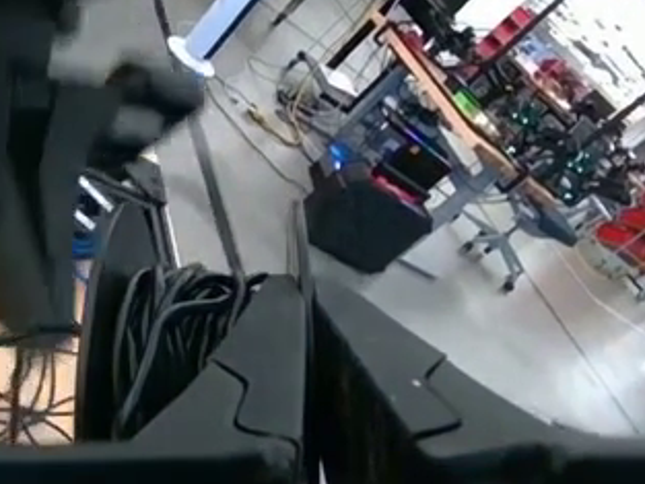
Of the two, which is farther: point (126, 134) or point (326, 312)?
point (126, 134)

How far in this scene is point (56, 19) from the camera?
0.196 m

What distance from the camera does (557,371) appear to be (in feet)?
13.384

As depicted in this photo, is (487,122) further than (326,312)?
Yes

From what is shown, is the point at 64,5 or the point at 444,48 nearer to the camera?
the point at 64,5

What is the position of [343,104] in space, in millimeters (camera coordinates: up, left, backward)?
(864, -116, -4116)

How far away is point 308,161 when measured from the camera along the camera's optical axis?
11.637 ft

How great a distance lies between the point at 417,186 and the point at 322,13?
2.305 m

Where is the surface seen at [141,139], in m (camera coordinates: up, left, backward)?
(0.042, 0.075, -0.263)

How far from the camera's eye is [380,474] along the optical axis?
0.069 metres

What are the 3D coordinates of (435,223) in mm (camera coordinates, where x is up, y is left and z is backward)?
(98, -526, -3267)

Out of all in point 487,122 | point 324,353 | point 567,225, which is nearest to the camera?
point 324,353

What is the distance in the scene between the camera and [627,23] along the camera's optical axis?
359.4 cm

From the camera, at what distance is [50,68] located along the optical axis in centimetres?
20.4

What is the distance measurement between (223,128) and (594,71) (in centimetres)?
205.2

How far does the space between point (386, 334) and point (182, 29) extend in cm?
357.3

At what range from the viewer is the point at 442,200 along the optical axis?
3.386 meters

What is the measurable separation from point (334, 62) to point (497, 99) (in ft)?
3.899

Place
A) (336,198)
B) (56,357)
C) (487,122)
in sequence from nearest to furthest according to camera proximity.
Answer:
(56,357)
(336,198)
(487,122)

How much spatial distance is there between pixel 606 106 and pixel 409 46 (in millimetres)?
1078

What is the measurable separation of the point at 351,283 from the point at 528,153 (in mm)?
1150

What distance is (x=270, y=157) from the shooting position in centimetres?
323.7

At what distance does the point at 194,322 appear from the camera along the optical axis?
0.394 feet
